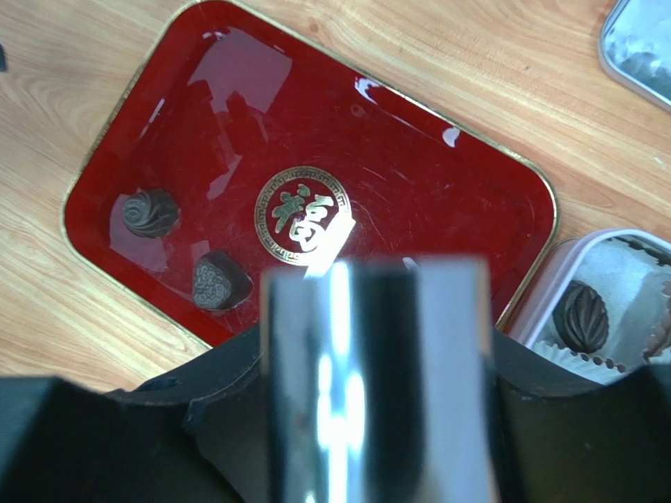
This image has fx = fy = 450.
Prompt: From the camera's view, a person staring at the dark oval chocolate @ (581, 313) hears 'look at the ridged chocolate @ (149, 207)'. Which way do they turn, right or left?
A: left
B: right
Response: A

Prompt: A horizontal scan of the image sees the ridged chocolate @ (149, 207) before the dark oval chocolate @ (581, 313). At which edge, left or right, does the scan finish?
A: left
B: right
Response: B

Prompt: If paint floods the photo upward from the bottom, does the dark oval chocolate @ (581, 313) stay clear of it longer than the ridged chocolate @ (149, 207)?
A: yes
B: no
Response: B

